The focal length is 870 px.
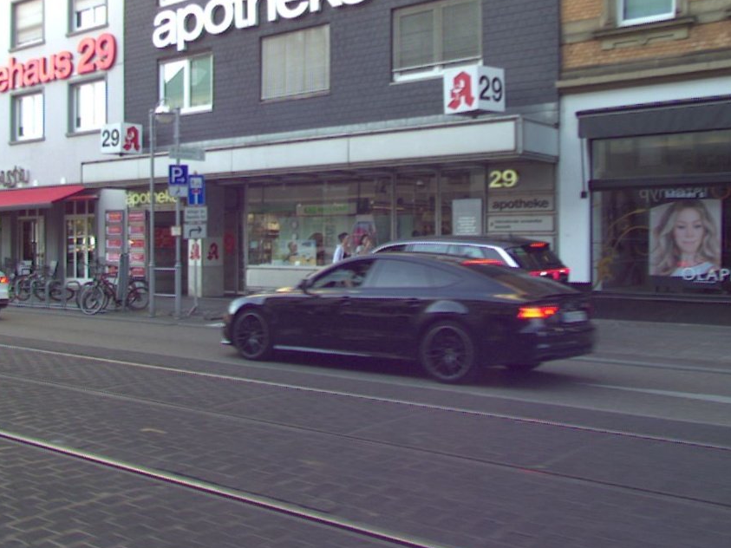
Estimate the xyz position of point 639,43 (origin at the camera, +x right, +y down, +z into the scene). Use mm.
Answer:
(4871, -4038, 15939)

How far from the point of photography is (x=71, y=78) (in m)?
25.9

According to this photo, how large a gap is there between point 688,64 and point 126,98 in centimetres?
1522

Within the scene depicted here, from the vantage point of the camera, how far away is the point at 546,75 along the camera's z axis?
55.2 ft

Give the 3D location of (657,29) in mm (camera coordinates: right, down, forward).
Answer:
(5108, -4201, 15703)

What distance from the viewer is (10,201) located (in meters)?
26.2

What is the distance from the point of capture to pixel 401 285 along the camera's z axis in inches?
459

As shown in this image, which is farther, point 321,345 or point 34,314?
point 34,314

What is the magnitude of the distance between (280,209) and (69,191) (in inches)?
268

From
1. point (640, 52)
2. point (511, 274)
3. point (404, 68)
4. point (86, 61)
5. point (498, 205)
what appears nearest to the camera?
point (511, 274)

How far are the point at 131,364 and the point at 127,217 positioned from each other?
49.8ft

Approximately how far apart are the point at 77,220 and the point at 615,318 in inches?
809

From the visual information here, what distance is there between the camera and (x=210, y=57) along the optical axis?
2231 centimetres

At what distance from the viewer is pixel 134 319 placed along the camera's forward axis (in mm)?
18372

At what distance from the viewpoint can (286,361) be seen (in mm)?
10819

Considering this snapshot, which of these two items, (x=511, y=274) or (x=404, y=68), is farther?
(x=404, y=68)

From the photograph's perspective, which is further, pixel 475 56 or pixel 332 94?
pixel 332 94

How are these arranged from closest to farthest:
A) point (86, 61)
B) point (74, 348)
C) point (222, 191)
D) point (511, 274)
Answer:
point (511, 274)
point (74, 348)
point (222, 191)
point (86, 61)

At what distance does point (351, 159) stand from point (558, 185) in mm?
4036

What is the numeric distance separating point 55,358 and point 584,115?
10.5 metres

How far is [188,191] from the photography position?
58.1ft

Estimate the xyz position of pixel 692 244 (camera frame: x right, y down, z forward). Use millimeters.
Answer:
(5745, -533, 16031)

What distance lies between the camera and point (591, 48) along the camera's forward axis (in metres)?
16.4
